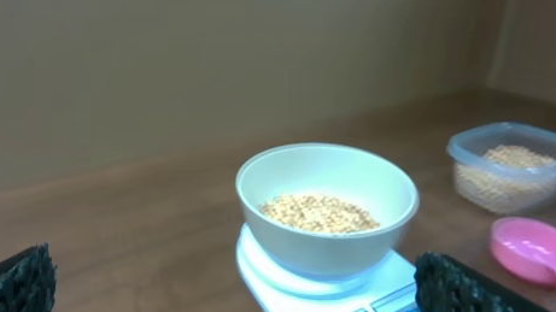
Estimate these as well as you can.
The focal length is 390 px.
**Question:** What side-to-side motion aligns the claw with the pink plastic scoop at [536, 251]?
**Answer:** Right 29.9 cm.

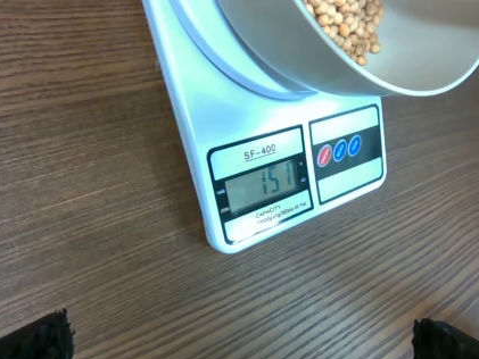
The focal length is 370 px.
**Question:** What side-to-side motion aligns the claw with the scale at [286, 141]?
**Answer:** Right 2.0 cm.

